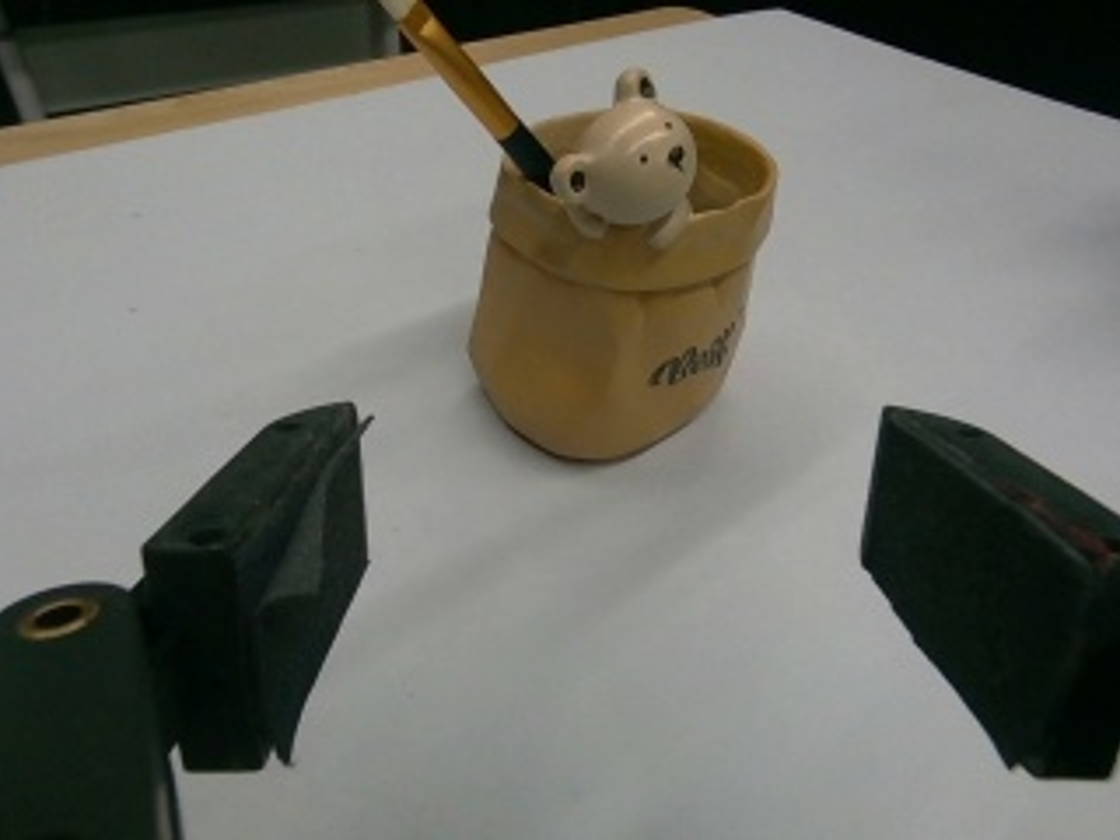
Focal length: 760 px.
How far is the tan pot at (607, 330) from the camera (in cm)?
21.1
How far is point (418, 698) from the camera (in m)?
0.172
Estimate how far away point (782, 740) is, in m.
0.170
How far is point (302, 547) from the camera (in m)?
0.079
